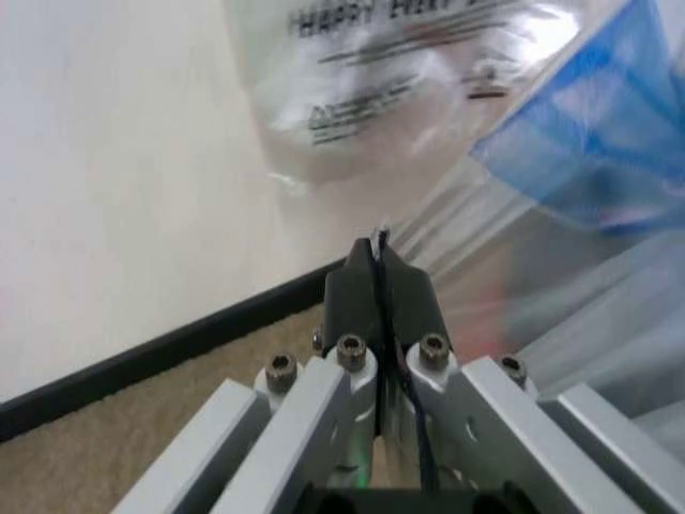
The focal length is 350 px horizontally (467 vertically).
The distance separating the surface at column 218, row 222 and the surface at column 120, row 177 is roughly 10.7 cm.
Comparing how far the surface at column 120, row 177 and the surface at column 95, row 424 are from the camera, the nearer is the surface at column 120, row 177.
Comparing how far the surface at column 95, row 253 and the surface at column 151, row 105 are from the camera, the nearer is the surface at column 151, row 105.
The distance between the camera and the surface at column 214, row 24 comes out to 31.7 cm.
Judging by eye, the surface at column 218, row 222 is 42.1 cm from the camera.
